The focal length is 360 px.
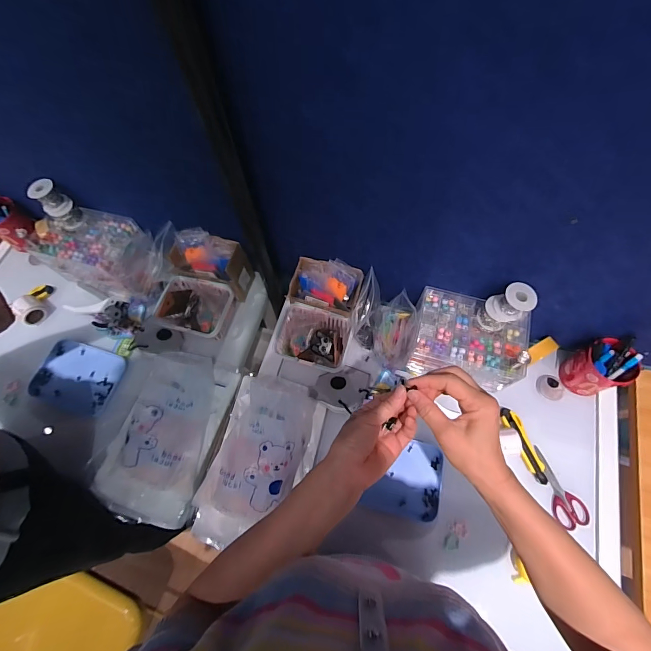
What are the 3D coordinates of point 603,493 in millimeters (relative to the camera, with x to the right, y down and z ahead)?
(554, 335, 713)

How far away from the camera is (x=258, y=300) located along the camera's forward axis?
35.79 inches

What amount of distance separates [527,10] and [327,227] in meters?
0.412

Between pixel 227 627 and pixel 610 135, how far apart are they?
0.604 m

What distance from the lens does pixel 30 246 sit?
0.824 metres

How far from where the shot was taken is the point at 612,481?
28.48 inches

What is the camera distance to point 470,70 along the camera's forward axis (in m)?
0.367

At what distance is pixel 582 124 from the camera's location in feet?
1.269

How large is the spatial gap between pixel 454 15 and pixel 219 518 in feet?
2.681

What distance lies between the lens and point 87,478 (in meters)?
0.724

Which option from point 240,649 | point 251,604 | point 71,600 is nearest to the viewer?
point 240,649

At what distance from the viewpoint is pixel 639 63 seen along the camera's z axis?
1.069 feet

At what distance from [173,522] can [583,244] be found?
86.5 cm

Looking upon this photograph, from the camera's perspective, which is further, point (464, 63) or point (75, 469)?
point (75, 469)

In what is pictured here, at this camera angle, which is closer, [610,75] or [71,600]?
[610,75]

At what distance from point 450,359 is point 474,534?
0.336 metres

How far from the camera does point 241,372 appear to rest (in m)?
0.820

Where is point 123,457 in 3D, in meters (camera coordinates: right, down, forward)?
(-0.396, 0.259, 0.700)

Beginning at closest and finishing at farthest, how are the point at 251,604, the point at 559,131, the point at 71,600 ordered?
1. the point at 251,604
2. the point at 559,131
3. the point at 71,600

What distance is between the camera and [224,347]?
0.847 m

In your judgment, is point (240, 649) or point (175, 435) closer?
point (240, 649)

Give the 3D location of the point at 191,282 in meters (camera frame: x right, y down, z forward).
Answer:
(-0.320, -0.103, 0.856)

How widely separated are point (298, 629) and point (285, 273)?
663 mm
